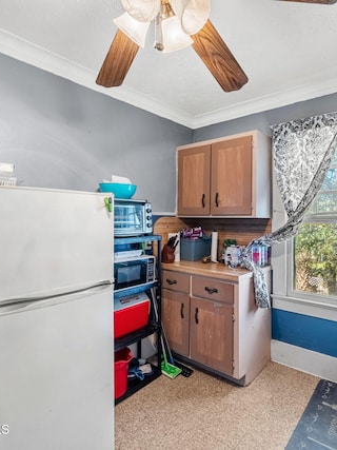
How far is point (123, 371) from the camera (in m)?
2.094
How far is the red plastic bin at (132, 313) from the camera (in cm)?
222.3
